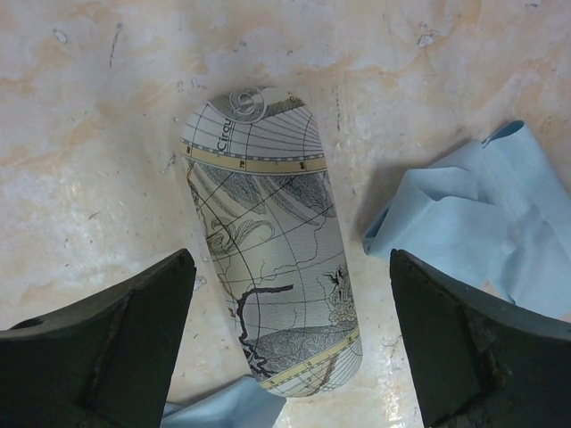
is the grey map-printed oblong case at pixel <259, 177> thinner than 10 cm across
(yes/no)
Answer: Yes
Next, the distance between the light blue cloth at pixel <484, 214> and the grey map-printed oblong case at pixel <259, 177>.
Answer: 12.5 cm
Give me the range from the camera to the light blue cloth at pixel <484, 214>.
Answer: 18.4 cm
